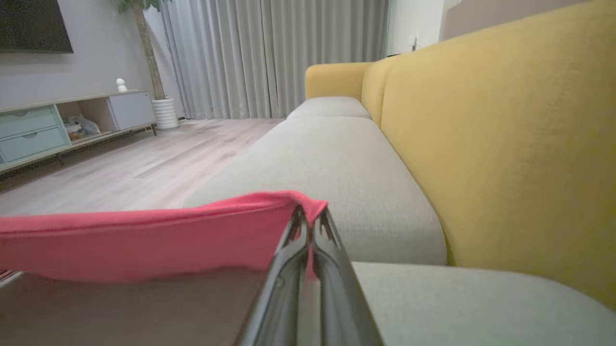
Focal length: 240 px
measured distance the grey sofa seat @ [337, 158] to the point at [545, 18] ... 44.8 cm
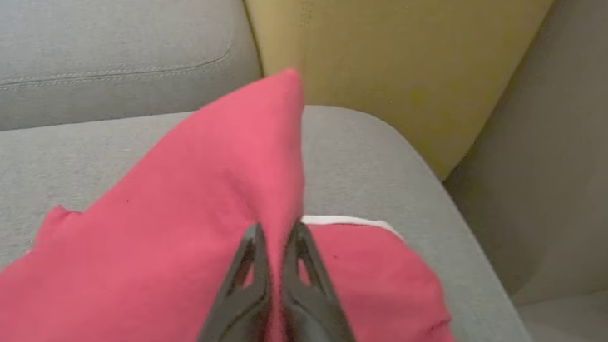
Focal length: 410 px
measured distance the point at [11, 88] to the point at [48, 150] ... 17.3 cm
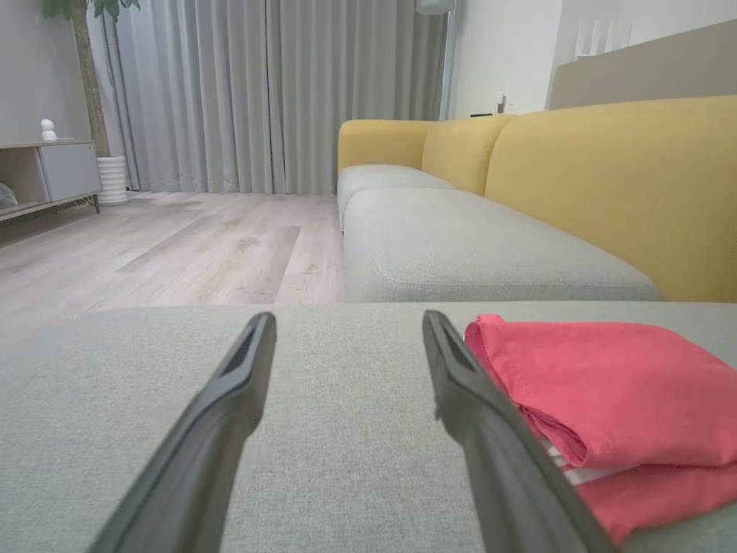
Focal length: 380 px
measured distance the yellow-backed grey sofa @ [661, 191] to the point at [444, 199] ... 61.6 cm
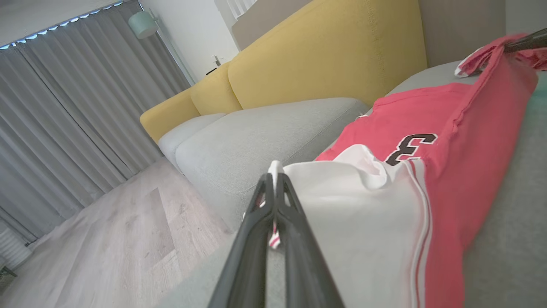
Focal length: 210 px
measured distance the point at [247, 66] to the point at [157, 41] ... 248.0 cm
